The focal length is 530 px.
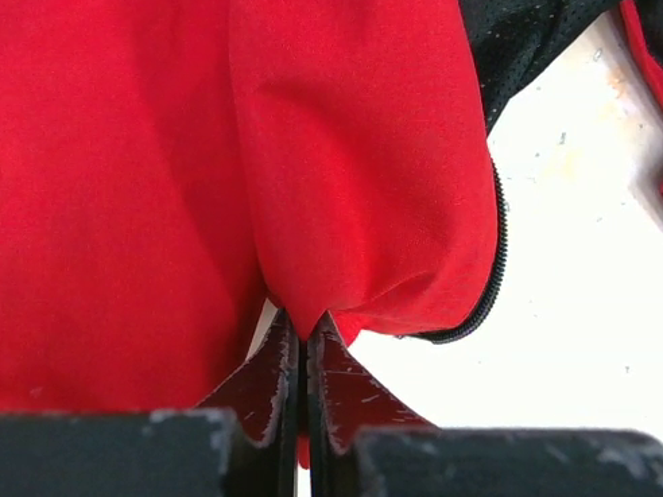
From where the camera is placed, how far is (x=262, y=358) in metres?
0.106

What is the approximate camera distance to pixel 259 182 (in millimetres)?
135

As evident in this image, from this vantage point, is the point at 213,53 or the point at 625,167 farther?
the point at 625,167

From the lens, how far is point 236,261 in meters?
0.177

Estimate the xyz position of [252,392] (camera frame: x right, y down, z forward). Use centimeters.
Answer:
(-1.3, 2.5, 8.9)

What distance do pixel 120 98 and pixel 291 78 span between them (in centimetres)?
7.5

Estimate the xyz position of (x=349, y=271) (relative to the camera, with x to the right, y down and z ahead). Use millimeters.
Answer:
(4, 6, 133)

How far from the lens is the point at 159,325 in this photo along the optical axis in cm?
16.8

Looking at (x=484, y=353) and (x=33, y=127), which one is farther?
(x=484, y=353)

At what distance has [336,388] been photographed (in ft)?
0.300

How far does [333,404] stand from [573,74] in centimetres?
20.0

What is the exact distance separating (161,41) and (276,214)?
8.8 cm

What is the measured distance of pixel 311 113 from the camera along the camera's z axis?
0.131 meters

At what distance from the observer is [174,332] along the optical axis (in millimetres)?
168

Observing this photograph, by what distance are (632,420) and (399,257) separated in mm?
153

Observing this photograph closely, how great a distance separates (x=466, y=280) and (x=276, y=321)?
0.058m

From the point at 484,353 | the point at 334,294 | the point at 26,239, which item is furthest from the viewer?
the point at 484,353

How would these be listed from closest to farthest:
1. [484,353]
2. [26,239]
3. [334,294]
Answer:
[334,294] < [26,239] < [484,353]

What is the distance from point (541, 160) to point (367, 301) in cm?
11.9

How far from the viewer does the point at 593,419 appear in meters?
0.219

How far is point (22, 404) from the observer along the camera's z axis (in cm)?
15.4

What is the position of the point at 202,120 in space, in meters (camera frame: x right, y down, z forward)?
(-0.044, -0.044, 0.180)

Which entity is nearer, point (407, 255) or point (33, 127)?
point (407, 255)
